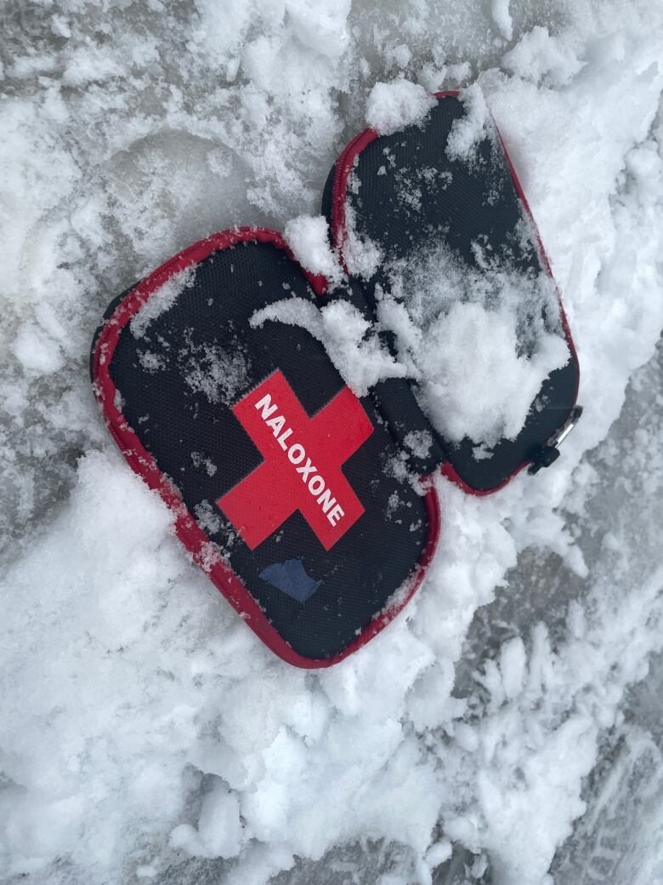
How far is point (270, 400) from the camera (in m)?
0.269
